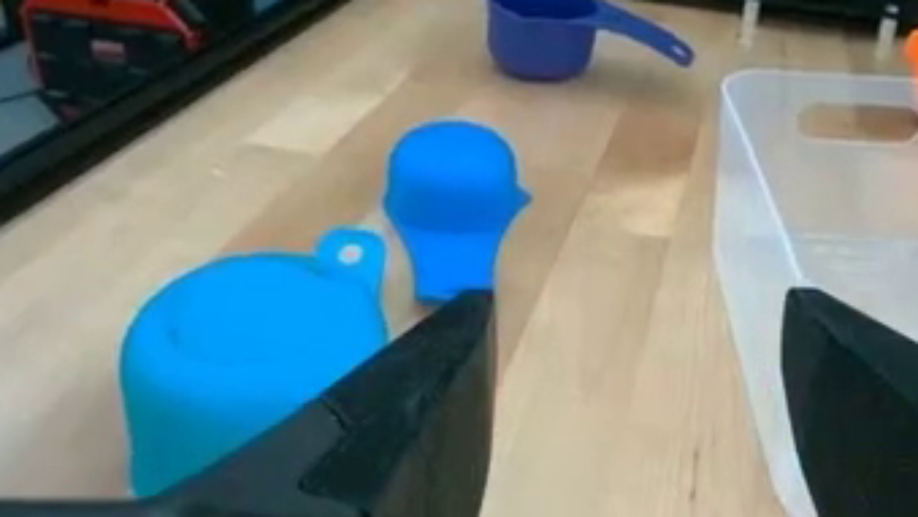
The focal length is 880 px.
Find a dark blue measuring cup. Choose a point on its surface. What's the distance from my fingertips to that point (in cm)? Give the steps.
Where the fingertips would meet: at (636, 322), depth: about 11.0 cm
Dark blue measuring cup: at (551, 14), depth: about 59.4 cm
Ahead = object depth - fingertip depth = 59.4 - 11.0 = 48.4 cm
Right of the fingertips: about -1.3 cm
Down from the fingertips: about -12.3 cm
Straight-line distance = sqrt(ahead^2 + right^2 + down^2) = sqrt(48.4^2 + (-1.3)^2 + (-12.3)^2) = 50.0 cm
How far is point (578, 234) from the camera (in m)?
0.417
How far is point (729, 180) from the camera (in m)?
0.359
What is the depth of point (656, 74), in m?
0.605
